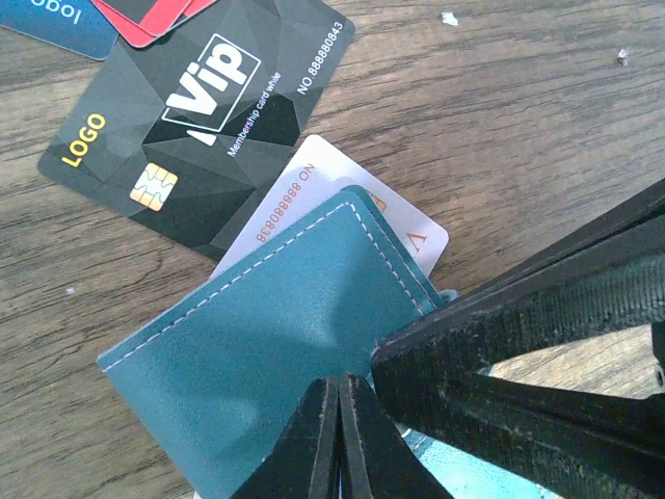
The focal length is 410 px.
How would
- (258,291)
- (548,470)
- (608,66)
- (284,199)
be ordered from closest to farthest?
(548,470)
(258,291)
(284,199)
(608,66)

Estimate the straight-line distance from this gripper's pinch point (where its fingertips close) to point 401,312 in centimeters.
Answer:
2.6

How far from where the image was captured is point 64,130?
10.3 cm

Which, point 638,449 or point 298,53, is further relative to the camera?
point 298,53

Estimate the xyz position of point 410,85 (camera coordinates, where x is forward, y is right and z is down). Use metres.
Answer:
(0.131, 0.024, -0.054)

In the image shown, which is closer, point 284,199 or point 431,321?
point 431,321

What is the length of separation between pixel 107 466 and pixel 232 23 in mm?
124

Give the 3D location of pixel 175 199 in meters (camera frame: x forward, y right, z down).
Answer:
(0.109, -0.043, -0.015)

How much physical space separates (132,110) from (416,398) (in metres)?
0.10

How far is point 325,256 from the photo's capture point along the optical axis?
9.8 centimetres

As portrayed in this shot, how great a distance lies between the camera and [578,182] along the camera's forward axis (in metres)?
0.15

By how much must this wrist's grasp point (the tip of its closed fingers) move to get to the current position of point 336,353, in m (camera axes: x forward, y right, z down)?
(0.002, -0.001, -0.011)

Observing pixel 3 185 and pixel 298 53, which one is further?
pixel 298 53

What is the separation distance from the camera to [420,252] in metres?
0.13

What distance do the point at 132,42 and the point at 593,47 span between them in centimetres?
16.1

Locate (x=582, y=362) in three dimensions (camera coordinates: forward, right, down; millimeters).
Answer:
(141, 86, 38)

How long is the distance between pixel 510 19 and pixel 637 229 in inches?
4.46

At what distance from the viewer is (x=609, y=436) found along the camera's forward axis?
0.266 feet

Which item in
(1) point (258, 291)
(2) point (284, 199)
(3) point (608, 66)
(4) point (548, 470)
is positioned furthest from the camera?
(3) point (608, 66)

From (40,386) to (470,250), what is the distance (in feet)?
0.41

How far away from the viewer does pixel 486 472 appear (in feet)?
0.39

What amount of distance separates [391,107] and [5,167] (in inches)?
4.18

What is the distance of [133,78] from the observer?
0.11 metres

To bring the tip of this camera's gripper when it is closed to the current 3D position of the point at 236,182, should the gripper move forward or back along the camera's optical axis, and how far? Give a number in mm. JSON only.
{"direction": "forward", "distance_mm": 19}

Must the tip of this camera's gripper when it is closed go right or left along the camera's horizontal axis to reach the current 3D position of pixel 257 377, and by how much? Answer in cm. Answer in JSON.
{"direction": "left", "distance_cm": 1.9}

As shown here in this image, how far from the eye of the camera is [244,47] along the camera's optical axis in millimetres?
117

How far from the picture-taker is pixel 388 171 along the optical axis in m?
0.13
